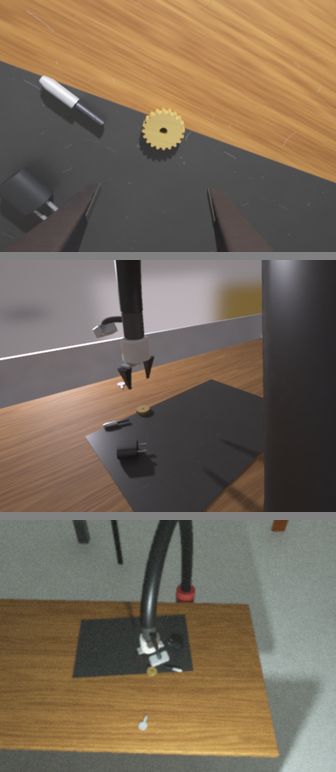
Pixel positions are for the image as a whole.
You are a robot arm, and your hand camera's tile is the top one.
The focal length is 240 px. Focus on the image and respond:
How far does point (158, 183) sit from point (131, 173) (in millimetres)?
30

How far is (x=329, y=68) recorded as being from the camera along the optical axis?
0.654 ft

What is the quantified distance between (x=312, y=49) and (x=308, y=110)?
0.054 meters

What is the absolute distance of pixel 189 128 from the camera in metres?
0.223

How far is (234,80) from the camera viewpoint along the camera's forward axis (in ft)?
0.670

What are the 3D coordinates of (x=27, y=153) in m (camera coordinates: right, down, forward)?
(-0.140, 0.027, 0.234)

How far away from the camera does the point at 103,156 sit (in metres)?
0.234

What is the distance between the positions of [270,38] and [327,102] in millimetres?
80

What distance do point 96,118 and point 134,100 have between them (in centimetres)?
3.7

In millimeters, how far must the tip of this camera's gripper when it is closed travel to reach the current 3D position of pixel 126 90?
101

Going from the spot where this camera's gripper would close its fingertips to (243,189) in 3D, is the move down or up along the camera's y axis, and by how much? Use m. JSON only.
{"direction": "down", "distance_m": 0.029}

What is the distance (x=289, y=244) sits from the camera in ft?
0.914

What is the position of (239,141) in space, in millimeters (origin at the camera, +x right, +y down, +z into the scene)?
(70, 16, 228)

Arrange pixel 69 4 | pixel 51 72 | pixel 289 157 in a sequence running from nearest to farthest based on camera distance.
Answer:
pixel 69 4 → pixel 51 72 → pixel 289 157

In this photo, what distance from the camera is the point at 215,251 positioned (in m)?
0.285

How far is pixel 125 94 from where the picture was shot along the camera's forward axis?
21.0 cm

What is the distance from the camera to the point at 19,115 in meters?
0.218

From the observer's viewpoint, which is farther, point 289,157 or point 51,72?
point 289,157

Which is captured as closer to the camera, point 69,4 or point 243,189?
point 69,4

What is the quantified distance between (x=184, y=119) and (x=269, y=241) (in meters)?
0.186

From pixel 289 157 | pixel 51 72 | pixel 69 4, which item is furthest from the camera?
pixel 289 157

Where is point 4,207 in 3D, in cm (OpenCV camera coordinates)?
(-18.2, 9.1, 26.2)

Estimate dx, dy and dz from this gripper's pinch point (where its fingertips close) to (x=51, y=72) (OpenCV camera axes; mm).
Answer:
(-93, -84, 63)

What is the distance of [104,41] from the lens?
0.633ft

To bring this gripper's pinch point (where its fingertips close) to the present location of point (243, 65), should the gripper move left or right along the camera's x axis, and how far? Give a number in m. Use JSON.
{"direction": "right", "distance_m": 0.072}

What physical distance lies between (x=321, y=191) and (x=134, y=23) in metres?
0.249

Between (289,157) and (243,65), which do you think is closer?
(243,65)
